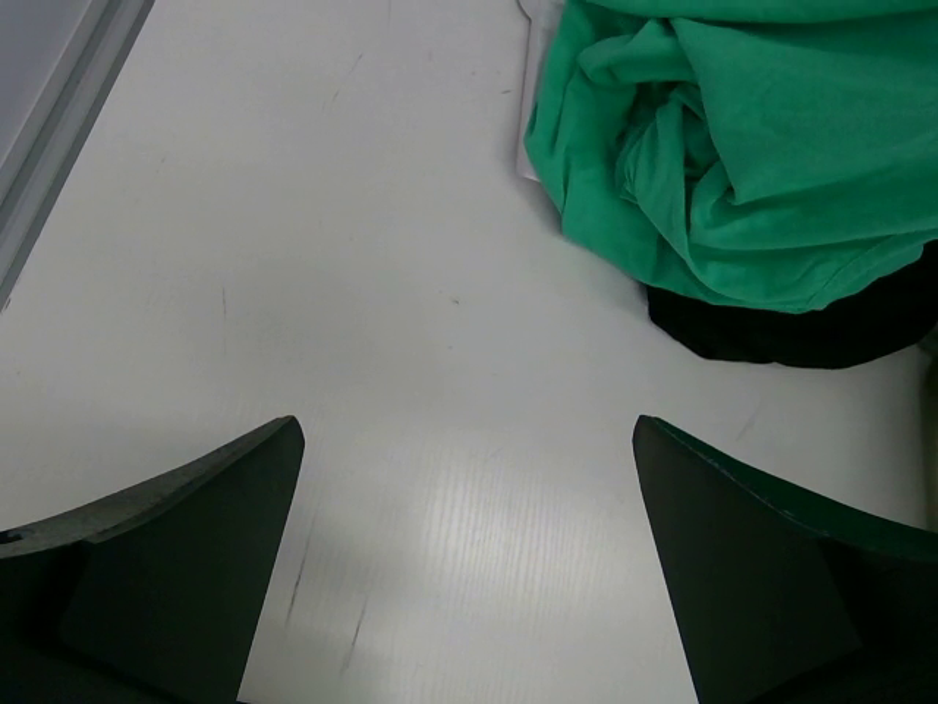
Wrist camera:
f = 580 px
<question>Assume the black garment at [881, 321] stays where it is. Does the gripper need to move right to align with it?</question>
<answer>yes</answer>
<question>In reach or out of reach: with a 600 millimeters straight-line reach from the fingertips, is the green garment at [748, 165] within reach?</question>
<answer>yes</answer>
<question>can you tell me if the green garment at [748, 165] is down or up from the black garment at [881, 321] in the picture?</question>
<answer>up</answer>
